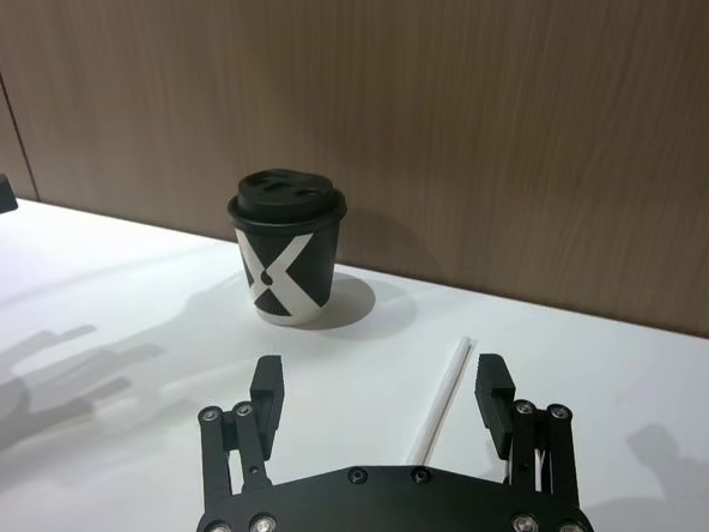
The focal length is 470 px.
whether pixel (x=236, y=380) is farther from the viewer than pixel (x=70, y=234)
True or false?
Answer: false
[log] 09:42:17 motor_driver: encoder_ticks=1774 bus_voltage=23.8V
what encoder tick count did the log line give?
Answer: 1774 ticks
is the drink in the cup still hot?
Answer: i can't tell from a photo whether there's a hot drink in it.
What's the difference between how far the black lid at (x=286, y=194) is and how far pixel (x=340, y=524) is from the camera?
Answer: 9.5 in
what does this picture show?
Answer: it shows an open black gripper facing a lidded paper cup and a thin white stick on a white tabletop.
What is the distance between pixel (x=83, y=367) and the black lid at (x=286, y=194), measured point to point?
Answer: 7.6 in
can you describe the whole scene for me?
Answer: a black and white paper cup with a black lid stands on a white surface, in front of a brown wood-grain panel. a thin white stick-like object lies to its right, and the two black fingers of a gripper reach in from the bottom. some soft shadows fall across the surface.
